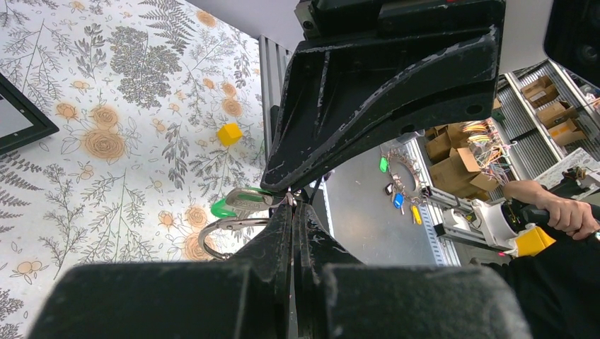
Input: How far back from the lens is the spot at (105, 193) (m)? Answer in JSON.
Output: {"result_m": 0.344}
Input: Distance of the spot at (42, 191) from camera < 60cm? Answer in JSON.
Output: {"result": true}
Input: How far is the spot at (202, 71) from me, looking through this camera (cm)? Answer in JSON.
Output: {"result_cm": 53.0}
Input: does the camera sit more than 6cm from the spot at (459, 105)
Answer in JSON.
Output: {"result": true}
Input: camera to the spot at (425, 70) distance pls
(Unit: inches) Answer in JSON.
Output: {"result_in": 5.1}
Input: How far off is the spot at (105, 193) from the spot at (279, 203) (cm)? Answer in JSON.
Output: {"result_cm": 27.9}
